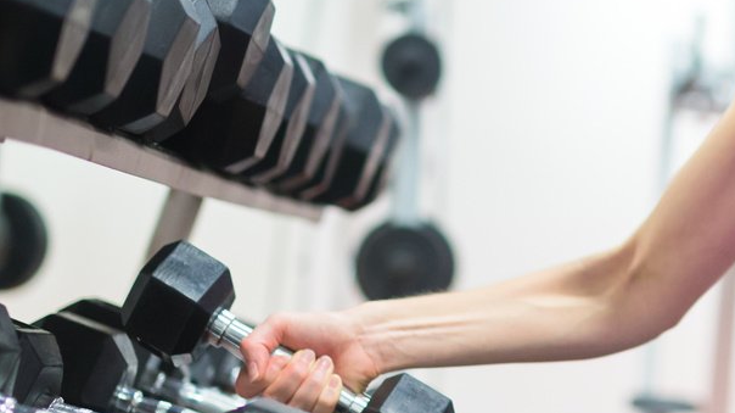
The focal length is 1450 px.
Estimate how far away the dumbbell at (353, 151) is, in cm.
168.0
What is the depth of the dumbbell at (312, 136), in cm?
144.6
